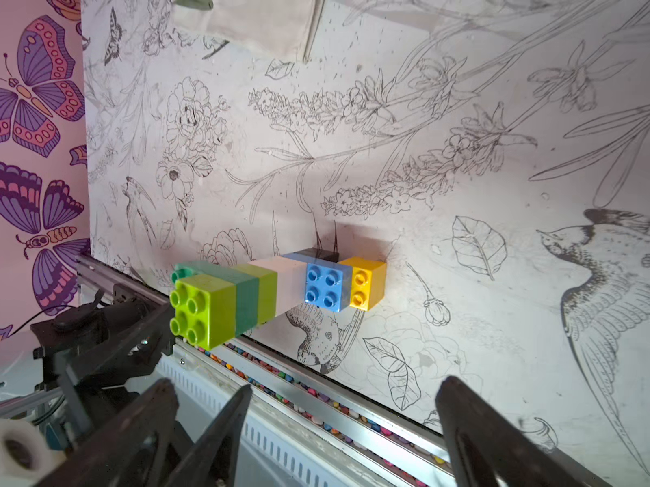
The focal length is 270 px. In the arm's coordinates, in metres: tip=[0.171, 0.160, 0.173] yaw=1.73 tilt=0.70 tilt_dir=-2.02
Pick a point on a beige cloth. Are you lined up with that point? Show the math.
Beige cloth: at (273, 26)
Where the gripper would land if lowered vertically: (420, 288)
Error right in the image ≈ -0.153 m
Error up in the image ≈ 0.241 m
Image right, in the arm's axes = (cos(yaw), sin(yaw)) = (cos(1.73), sin(1.73)) = (-0.159, 0.987)
Image up, in the arm's axes = (-sin(yaw), cos(yaw)) = (-0.987, -0.159)
Move = error right · image right + error up · image up = -0.153 · (-0.159, 0.987) + 0.241 · (-0.987, -0.159) = (-0.214, -0.189) m
Target = tip + move = (0.171, 0.160) + (-0.214, -0.189) = (-0.043, -0.029) m
Distance to move = √((-0.214)² + (-0.189)²) = 0.286 m
Lined up (within 0.02 m)? 0.286 ≥ 0.02, so no
